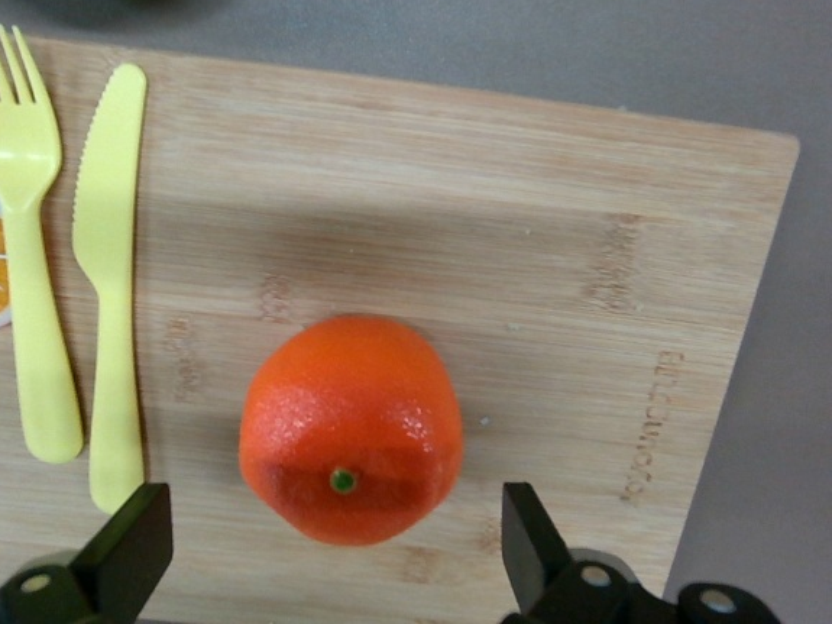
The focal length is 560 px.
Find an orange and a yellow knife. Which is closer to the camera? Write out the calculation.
Orange: at (350, 424), depth ≈ 16.2 cm
Yellow knife: at (106, 181), depth ≈ 19.5 cm
Comparison: 16.2 < 19.5
Answer: orange
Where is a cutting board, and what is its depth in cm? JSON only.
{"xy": [573, 251], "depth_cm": 20.5}
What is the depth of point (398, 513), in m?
0.167
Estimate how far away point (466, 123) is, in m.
0.194
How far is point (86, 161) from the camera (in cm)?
19.3
